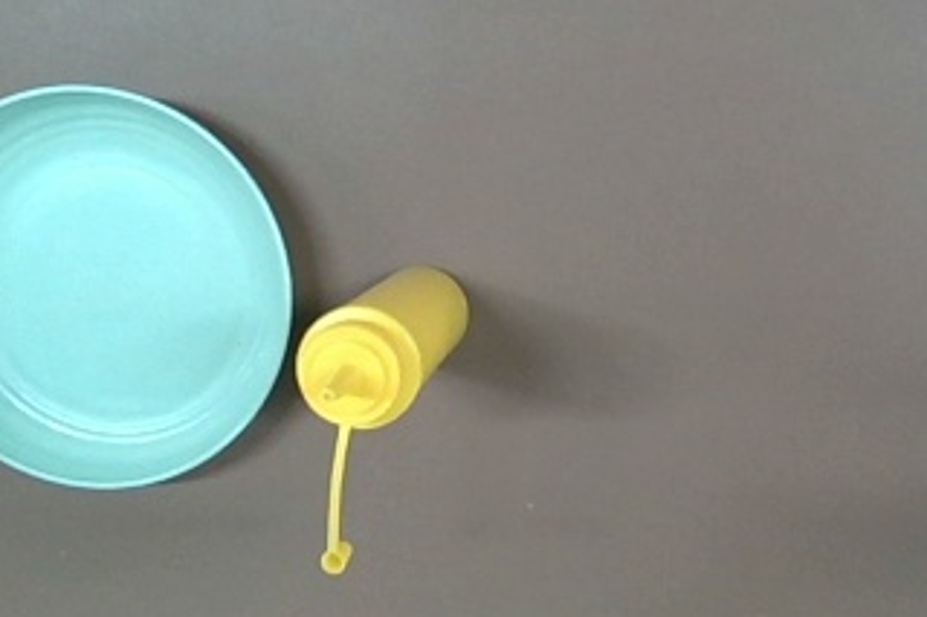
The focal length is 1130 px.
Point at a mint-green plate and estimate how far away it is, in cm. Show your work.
Position in the image: (88, 250)
Opposite edges: (91, 88), (91, 485)
Apparent size = 485 − 88 = 397 px
True size ≈ 19.6 cm
Depth = focal length × true size / apparent size = 1130 × 19.6 / 397 = 55.8 cm
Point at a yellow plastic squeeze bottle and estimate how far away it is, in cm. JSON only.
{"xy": [378, 346], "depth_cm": 41.2}
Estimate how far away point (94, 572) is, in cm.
59.1
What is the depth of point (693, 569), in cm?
57.7
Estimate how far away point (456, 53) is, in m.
0.541
